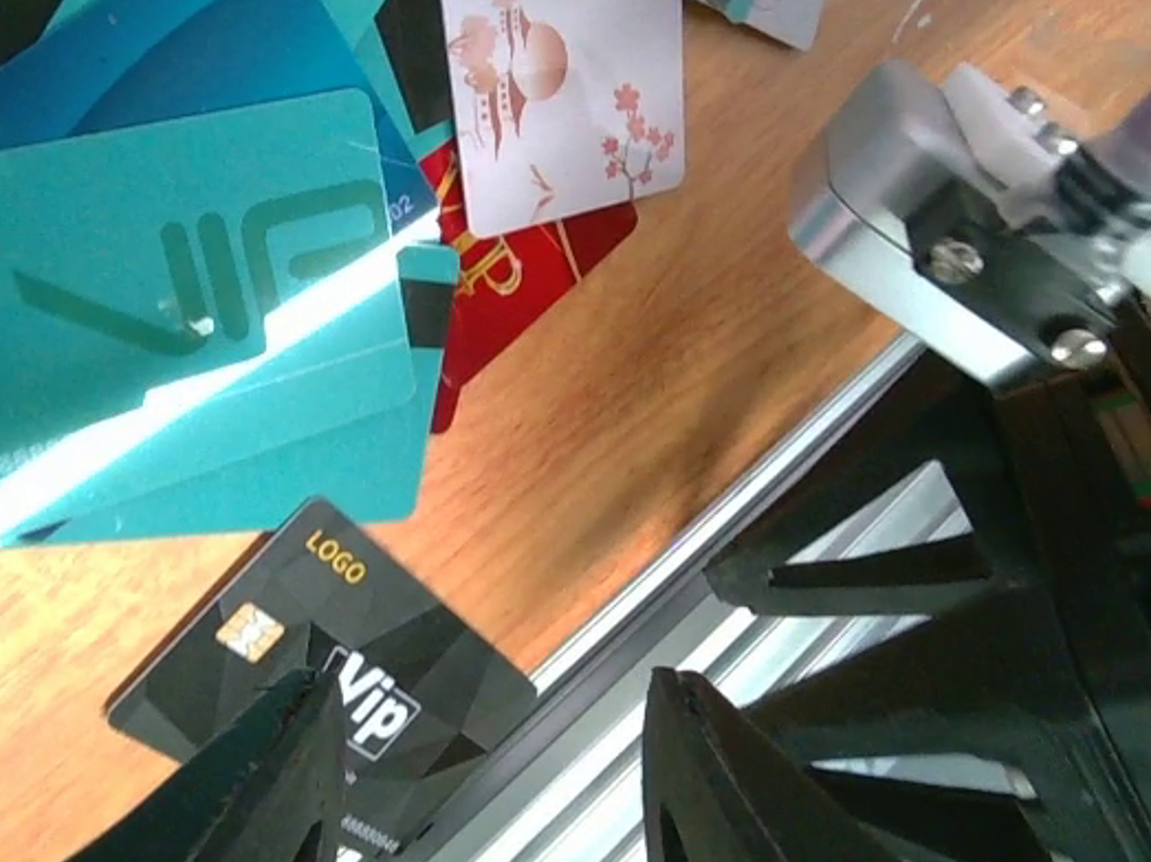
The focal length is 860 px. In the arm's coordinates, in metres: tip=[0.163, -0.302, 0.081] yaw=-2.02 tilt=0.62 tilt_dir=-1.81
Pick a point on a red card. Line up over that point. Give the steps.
Red card: at (518, 273)
Spot straight below the gripper: (267, 495)
Gap right in the picture ≈ 0.053 m
Gap up in the picture ≈ 0.035 m
Picture right, in the arm's axes = (cos(yaw), sin(yaw)) = (cos(-2.02), sin(-2.02)) = (-0.434, -0.901)
Picture up, in the arm's axes = (-sin(yaw), cos(yaw)) = (0.901, -0.434)
Move = gap right · picture right + gap up · picture up = 0.053 · (-0.434, -0.901) + 0.035 · (0.901, -0.434) = (0.009, -0.063) m
Target = tip + move = (0.163, -0.302) + (0.009, -0.063) = (0.172, -0.365) m
Distance to move = √(0.009² + (-0.063)²) = 0.064 m
Already lined up (within 0.02 m)? 0.064 ≥ 0.02, so no
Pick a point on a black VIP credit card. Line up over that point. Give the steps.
Black VIP credit card: at (322, 599)
Spot straight below the gripper: (267, 495)
Gap right in the picture ≈ 0.009 m
Gap up in the picture ≈ -0.024 m
Picture right, in the arm's axes = (cos(yaw), sin(yaw)) = (cos(-2.02), sin(-2.02)) = (-0.434, -0.901)
Picture up, in the arm's axes = (-sin(yaw), cos(yaw)) = (0.901, -0.434)
Move = gap right · picture right + gap up · picture up = 0.009 · (-0.434, -0.901) + (-0.024) · (0.901, -0.434) = (-0.026, 0.002) m
Target = tip + move = (0.163, -0.302) + (-0.026, 0.002) = (0.137, -0.300) m
Distance to move = √((-0.026)² + 0.002²) = 0.026 m
Already lined up (within 0.02 m)? 0.026 ≥ 0.02, so no
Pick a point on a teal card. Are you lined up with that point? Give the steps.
Teal card: at (71, 306)
Spot straight below the gripper: (267, 495)
Gap right in the picture ≈ -0.027 m
Gap up in the picture ≈ 0.037 m
Picture right, in the arm's axes = (cos(yaw), sin(yaw)) = (cos(-2.02), sin(-2.02)) = (-0.434, -0.901)
Picture up, in the arm's axes = (-sin(yaw), cos(yaw)) = (0.901, -0.434)
Move = gap right · picture right + gap up · picture up = -0.027 · (-0.434, -0.901) + 0.037 · (0.901, -0.434) = (0.045, 0.008) m
Target = tip + move = (0.163, -0.302) + (0.045, 0.008) = (0.208, -0.294) m
Distance to move = √(0.045² + 0.008²) = 0.046 m
Lined up (within 0.02 m)? 0.046 ≥ 0.02, so no
